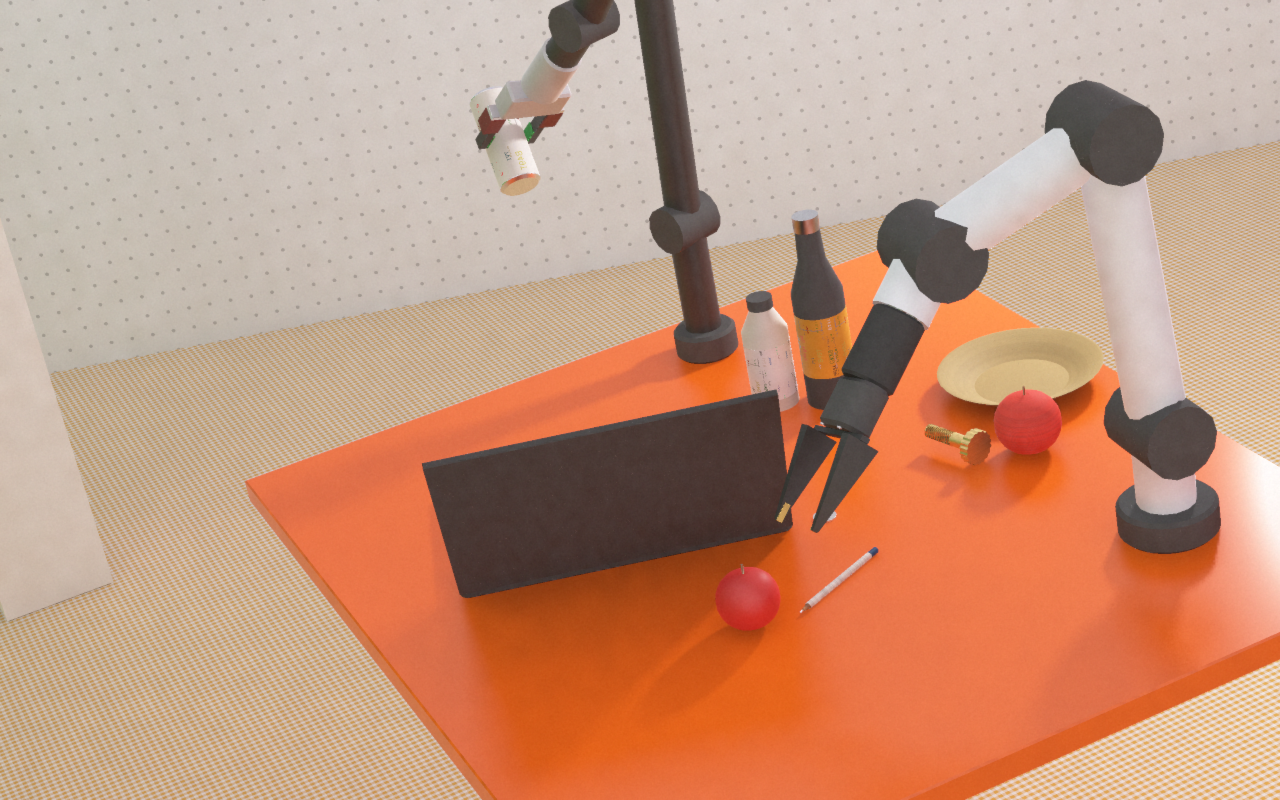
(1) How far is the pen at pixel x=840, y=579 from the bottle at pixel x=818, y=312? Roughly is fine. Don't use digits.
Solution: forty centimetres
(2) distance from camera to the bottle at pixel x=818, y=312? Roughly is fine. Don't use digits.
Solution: two hundred ninety centimetres
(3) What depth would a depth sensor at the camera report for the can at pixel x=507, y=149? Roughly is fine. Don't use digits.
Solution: three hundred twenty-four centimetres
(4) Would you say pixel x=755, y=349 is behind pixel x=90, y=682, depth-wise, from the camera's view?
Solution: no
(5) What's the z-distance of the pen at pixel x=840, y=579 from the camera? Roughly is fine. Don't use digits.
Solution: two hundred sixty-two centimetres
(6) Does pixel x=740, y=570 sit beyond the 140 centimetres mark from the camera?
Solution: yes
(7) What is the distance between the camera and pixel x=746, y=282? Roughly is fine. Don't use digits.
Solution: five hundred thirty centimetres
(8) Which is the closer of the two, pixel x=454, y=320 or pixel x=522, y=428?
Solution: pixel x=522, y=428
